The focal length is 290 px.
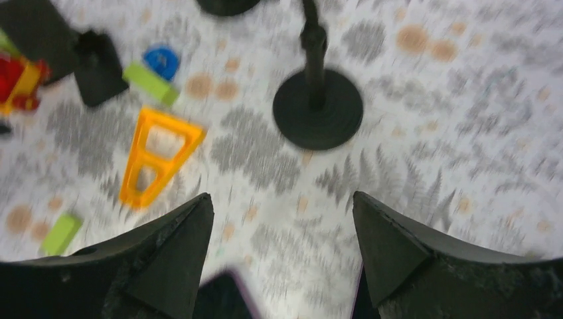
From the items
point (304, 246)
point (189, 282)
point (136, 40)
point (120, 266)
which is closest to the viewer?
point (120, 266)

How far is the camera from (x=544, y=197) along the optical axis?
30.6 cm

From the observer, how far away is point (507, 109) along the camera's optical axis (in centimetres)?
33.1

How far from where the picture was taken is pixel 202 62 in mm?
402

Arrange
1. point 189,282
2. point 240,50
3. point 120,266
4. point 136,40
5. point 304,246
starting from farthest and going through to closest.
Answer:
point 136,40 → point 240,50 → point 304,246 → point 189,282 → point 120,266

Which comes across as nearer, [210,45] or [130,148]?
[130,148]

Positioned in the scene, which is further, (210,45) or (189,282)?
(210,45)

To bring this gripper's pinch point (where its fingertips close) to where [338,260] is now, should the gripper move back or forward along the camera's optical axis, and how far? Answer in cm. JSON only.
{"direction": "forward", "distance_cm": 17.1}

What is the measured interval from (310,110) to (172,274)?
0.279m

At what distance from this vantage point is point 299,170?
34.9 centimetres

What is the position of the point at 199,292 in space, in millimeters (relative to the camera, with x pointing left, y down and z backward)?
(96, 147, -323)

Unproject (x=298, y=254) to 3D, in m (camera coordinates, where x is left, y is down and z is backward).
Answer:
(-0.016, 0.105, -0.327)

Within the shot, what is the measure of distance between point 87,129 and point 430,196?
18.05 inches

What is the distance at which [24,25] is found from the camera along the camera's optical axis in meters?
0.323

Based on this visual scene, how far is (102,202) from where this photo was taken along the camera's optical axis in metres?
0.375

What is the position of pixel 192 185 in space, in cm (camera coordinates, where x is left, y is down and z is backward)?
(11.6, 2.8, -36.3)

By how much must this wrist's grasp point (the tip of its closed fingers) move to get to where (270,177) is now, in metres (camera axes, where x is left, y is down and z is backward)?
(0.016, -0.001, -0.203)

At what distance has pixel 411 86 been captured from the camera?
1.159 feet

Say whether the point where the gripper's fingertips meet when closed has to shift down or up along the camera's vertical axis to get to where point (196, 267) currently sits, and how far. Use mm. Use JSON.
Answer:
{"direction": "down", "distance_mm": 26}

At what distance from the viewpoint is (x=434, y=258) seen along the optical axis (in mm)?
69

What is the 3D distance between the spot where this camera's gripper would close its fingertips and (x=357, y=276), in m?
0.212

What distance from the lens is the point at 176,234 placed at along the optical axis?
0.098m

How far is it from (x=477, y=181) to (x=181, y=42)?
1.394 ft

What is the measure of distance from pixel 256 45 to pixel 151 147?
19.9cm

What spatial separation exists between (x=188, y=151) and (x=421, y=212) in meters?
0.288

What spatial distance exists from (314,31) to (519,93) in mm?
281

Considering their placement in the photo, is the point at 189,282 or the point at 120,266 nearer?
the point at 120,266
